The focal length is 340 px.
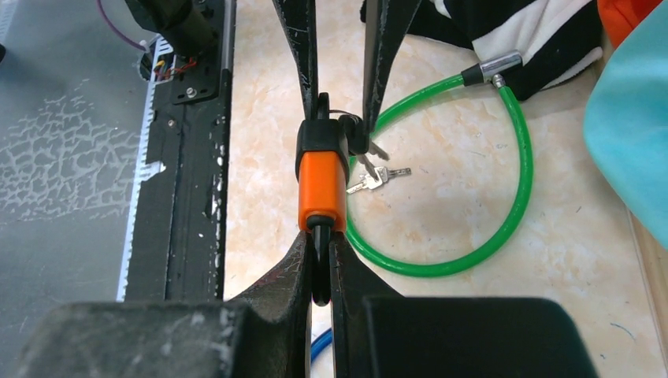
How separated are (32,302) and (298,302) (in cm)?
51.1

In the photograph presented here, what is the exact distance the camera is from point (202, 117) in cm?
46.0

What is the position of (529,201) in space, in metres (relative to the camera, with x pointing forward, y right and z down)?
(0.324, 0.187, 0.009)

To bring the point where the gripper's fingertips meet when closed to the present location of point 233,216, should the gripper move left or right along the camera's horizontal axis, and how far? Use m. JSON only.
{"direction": "left", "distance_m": 0.114}

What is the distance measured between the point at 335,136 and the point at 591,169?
30.5 cm

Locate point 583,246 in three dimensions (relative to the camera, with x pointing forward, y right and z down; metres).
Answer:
(0.301, 0.222, 0.049)

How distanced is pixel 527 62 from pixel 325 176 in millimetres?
319

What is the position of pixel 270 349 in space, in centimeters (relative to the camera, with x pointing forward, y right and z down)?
(4.4, -0.8, 2.0)

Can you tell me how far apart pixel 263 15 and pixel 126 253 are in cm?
37.9

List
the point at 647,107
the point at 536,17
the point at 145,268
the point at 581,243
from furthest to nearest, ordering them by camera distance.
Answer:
1. the point at 145,268
2. the point at 536,17
3. the point at 581,243
4. the point at 647,107

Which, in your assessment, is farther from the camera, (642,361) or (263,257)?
(263,257)

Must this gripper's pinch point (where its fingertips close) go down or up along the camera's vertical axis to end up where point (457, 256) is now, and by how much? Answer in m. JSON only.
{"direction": "down", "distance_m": 0.041}

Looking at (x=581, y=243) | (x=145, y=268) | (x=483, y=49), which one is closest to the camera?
(x=581, y=243)

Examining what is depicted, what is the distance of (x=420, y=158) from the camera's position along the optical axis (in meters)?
0.37

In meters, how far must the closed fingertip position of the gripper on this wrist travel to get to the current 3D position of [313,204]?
0.03

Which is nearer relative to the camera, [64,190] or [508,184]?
[508,184]

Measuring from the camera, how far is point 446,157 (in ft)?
1.18

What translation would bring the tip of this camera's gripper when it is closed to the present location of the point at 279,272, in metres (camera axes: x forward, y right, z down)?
(-0.052, -0.012, 0.002)

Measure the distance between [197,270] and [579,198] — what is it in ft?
1.30

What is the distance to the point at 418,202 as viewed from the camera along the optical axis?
350 millimetres

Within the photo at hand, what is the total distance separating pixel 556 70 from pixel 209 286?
41.8 cm

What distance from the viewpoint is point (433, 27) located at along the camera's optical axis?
0.40 metres

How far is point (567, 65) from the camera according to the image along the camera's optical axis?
323mm

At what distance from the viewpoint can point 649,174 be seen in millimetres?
257

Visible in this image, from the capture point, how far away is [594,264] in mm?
294

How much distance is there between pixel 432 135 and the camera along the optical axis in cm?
37.2
